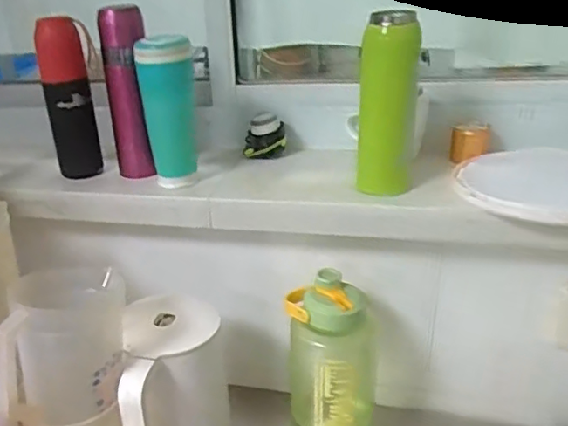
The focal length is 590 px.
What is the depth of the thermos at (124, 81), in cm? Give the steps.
Edge pixels: (118, 4), (141, 178)
Physical size parallel to the image plane ≈ 24.9 cm
Size in the image = √((141 - 118)² + (178 - 4)²) = 176 px
Distance = focal length × physical size / size in the image = 590 × 24.9 / 176 = 83.5 cm
